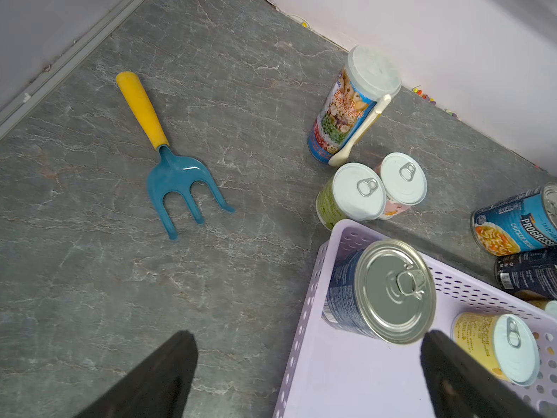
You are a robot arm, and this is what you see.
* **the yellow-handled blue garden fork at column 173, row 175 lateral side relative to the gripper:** Left
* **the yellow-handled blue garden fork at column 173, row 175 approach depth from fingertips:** 8.3 in
